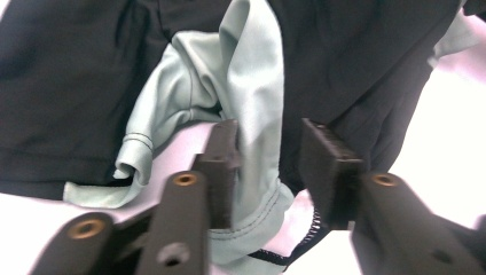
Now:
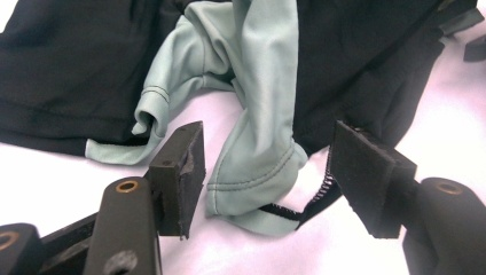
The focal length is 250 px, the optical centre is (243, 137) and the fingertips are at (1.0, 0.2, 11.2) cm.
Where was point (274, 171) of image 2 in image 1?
[259, 219]
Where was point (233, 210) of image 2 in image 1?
[220, 259]
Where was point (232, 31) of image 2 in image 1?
[219, 62]
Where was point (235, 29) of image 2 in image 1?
[222, 62]
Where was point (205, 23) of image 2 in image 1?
[193, 57]
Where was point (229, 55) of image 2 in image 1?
[217, 89]
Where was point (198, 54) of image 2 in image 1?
[185, 88]
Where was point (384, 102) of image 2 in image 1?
[373, 133]
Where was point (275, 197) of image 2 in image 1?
[261, 244]
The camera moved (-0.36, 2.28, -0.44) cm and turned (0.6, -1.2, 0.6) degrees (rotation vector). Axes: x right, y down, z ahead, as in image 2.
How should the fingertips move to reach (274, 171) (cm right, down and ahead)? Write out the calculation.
Match in image 1: (259, 219)
Lens distortion: small
Without the rotation = (259, 219) rotated by (-0.6, 1.2, -0.6) degrees = (265, 222)
Disparity in y = 222 - 171 = 51 px
Pixels from centre = 222 - 137 = 85 px
Depth = (focal length * move down - pixels from centre * move ahead) / disparity = (250 * 2.28 - 85 * (-0.44)) / 51 = (570 - (-37.4)) / 51 = 607.4 / 51 = 11.9 cm
Right of the camera = (x - centre x) * depth / focal length = (274 - 243) * 11.9 / 250 = 1.5 cm
Down from the camera = (y - centre y) * depth / focal length = (171 - 137) * 11.9 / 250 = 1.6 cm
From the fingertips = (right, down, depth) - fingertips = (1.5, 1.6, 11.9) - (1.0, 0.2, 11.2) = (0.5, 1.4, 0.7) cm
Between the fingers? maybe
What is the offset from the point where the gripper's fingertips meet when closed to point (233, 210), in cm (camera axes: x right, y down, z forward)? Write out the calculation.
Match in image 1: (220, 259)
Lens distortion: small
Without the rotation = (220, 259) rotated by (-0.6, 1.2, -0.6) degrees = (226, 262)
Disparity in y = 262 - 210 = 52 px
Pixels from centre = 262 - 137 = 125 px
Depth = (focal length * move down - pixels from centre * move ahead) / disparity = (250 * 2.28 - 125 * (-0.44)) / 52 = (570 - (-55)) / 52 = 625 / 52 = 12.0 cm
Right of the camera = (x - centre x) * depth / focal length = (233 - 243) * 12.0 / 250 = -0.5 cm
Down from the camera = (y - centre y) * depth / focal length = (210 - 137) * 12.0 / 250 = 3.5 cm
From the fingertips = (right, down, depth) - fingertips = (-0.5, 3.5, 12.0) - (1.0, 0.2, 11.2) = (-1.5, 3.3, 0.8) cm
Between the fingers? no
